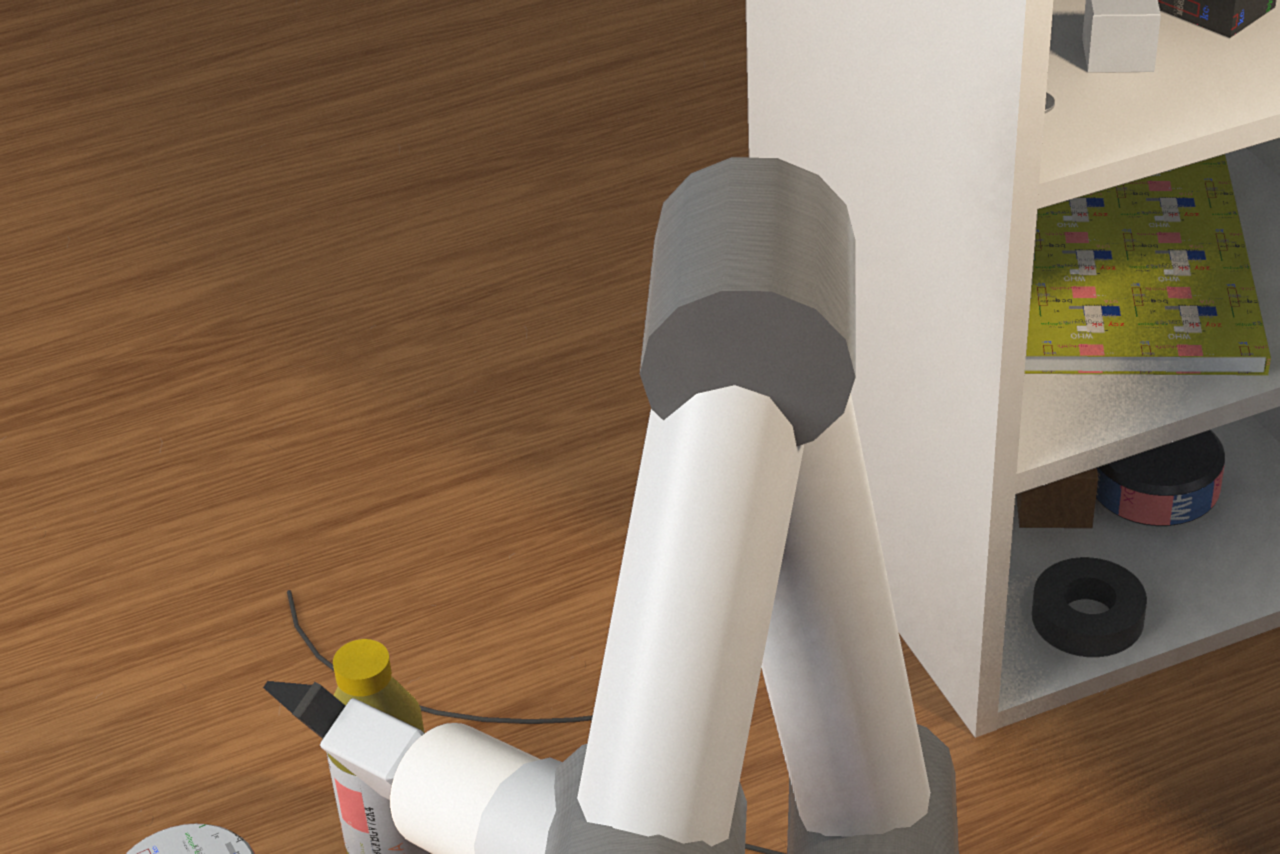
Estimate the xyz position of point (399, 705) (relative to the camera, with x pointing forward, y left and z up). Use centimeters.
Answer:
(124.2, 13.0, -15.0)

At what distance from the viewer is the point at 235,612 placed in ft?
4.878

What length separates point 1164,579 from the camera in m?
1.449

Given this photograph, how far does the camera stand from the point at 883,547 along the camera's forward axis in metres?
1.427

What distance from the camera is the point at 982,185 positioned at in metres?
1.151

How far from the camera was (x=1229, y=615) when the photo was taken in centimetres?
142.2

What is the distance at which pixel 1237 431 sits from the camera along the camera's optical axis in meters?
1.554

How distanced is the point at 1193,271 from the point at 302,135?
843 mm

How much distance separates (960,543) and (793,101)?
0.278 metres

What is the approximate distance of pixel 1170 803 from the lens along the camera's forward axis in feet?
4.361

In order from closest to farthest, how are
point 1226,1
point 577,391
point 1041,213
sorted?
point 1226,1 → point 1041,213 → point 577,391

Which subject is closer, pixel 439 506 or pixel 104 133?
pixel 439 506

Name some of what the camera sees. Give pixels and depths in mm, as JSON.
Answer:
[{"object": "can", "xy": [1165, 481], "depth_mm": 1467}, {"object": "cube", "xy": [1121, 35], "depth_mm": 1186}]

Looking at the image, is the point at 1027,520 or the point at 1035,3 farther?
the point at 1027,520

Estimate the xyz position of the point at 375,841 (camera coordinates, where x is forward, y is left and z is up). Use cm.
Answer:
(128.4, 14.8, -23.1)

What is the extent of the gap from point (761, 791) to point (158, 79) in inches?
37.92

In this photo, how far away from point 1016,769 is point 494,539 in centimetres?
38.5

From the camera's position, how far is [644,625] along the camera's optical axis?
3.063ft
